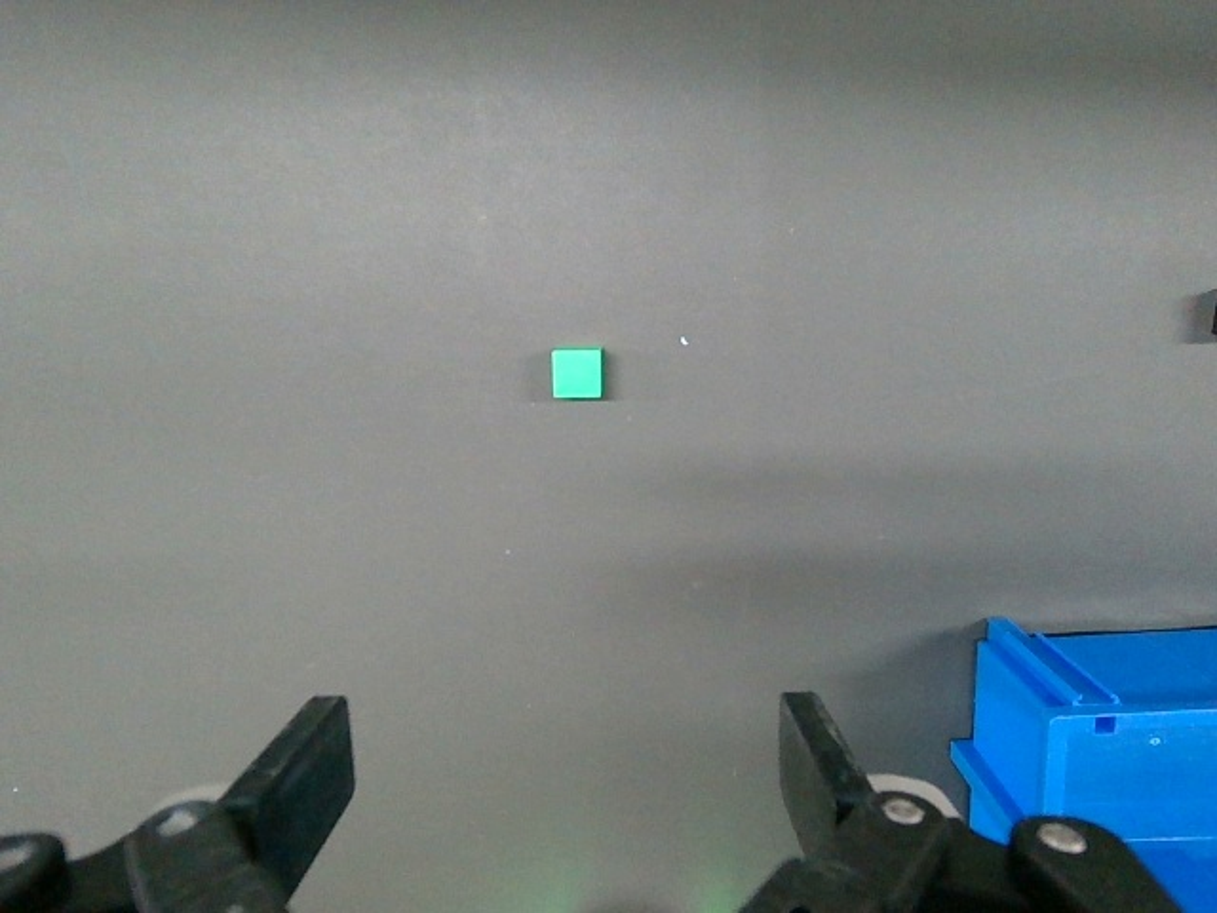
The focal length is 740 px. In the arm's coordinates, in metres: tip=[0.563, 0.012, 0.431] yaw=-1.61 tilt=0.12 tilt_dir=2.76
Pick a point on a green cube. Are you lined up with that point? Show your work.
Green cube: at (577, 366)
Going straight down, the gripper lands at: (623, 433)
Offset right in the image ≈ -0.032 m
Offset up in the image ≈ 0.057 m
Image right, in the arm's axes = (cos(yaw), sin(yaw)) = (cos(-1.61), sin(-1.61)) = (-0.039, -0.999)
Image up, in the arm's axes = (-sin(yaw), cos(yaw)) = (0.999, -0.039)
Move = offset right × image right + offset up × image up = -0.032 × (-0.039, -0.999) + 0.057 × (0.999, -0.039) = (0.058, 0.030) m
Target = tip + move = (0.563, 0.012) + (0.058, 0.030) = (0.621, 0.042) m
Length of the move = √(0.058² + 0.030²) = 0.065 m
Lined up (within 0.02 m)? 0.065 ≥ 0.02, so no
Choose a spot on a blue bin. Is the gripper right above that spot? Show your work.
Blue bin: at (1092, 723)
Going straight down, the gripper lands at: (623, 433)
Offset right in the image ≈ 0.301 m
Offset up in the image ≈ -0.169 m
Image right, in the arm's axes = (cos(yaw), sin(yaw)) = (cos(-1.61), sin(-1.61)) = (-0.039, -0.999)
Image up, in the arm's axes = (-sin(yaw), cos(yaw)) = (0.999, -0.039)
Move = offset right × image right + offset up × image up = 0.301 × (-0.039, -0.999) + (-0.169) × (0.999, -0.039) = (-0.181, -0.294) m
Target = tip + move = (0.563, 0.012) + (-0.181, -0.294) = (0.382, -0.282) m
Length of the move = √((-0.181)² + (-0.294)²) = 0.345 m
Lined up (within 0.02 m)? 0.345 ≥ 0.02, so no
